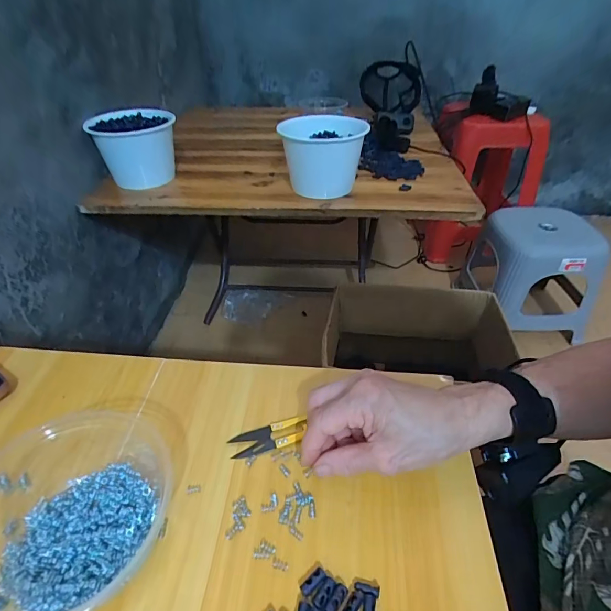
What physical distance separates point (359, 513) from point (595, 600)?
0.575 ft

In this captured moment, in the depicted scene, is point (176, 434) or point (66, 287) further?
point (66, 287)

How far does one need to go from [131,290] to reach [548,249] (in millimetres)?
1055

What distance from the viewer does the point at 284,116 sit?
1149 mm

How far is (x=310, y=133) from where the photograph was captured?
81.5 centimetres

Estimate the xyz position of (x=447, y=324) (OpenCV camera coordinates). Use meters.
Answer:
(0.336, 0.045, 0.940)

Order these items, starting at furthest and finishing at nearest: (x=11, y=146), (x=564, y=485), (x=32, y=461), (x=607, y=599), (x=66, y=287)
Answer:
(x=66, y=287) → (x=11, y=146) → (x=564, y=485) → (x=32, y=461) → (x=607, y=599)

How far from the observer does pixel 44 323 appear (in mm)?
688

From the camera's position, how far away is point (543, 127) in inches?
49.84

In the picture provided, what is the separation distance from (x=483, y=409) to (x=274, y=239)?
101.1 centimetres

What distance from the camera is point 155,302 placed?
3.687 ft

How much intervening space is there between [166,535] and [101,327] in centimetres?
67.0

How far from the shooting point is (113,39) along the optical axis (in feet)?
2.667

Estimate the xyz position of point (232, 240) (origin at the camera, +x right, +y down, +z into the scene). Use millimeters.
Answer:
(-231, -205, 1260)

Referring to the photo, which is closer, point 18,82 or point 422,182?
point 18,82

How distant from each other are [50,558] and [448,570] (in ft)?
0.884

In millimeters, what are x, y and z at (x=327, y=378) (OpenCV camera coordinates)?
(22, 73, 398)

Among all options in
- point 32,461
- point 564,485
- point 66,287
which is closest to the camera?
point 32,461

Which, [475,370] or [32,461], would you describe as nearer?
[32,461]

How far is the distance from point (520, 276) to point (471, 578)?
0.898 metres

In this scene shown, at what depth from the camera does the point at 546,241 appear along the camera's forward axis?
3.361 feet

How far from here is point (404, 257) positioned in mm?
1611

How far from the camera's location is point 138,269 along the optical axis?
3.351 ft
